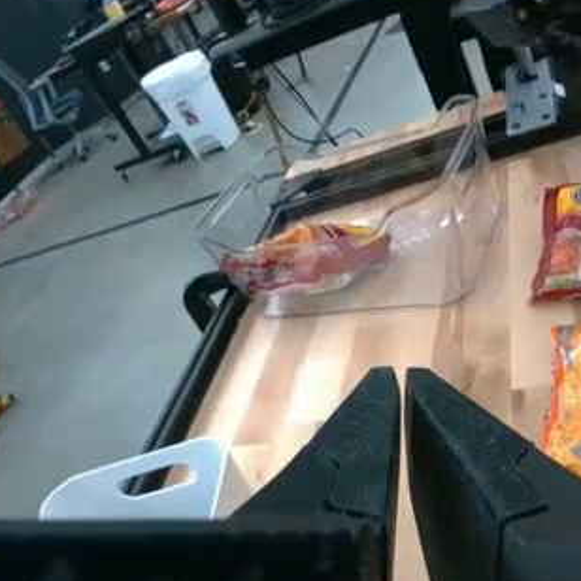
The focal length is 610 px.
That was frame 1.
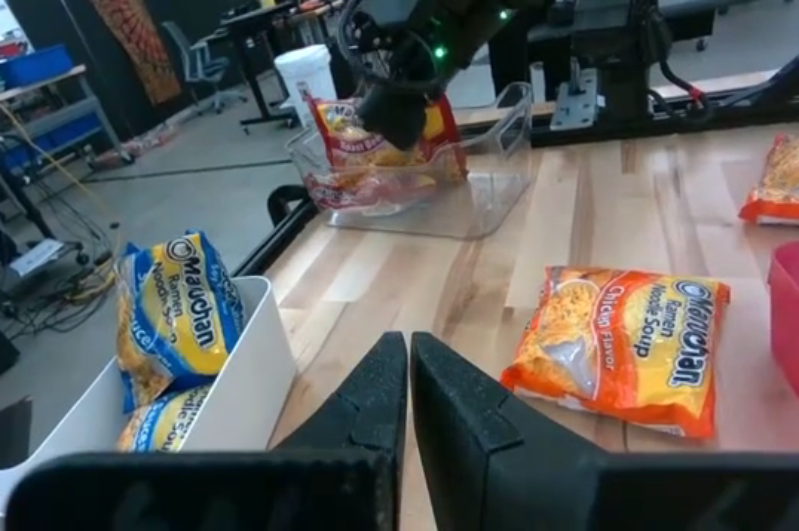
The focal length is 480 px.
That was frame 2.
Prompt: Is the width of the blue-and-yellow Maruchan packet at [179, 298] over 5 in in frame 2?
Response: Nope.

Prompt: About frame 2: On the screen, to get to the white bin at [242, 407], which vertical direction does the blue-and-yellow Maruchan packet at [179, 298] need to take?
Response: down

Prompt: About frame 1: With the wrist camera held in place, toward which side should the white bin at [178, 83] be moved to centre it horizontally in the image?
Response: right

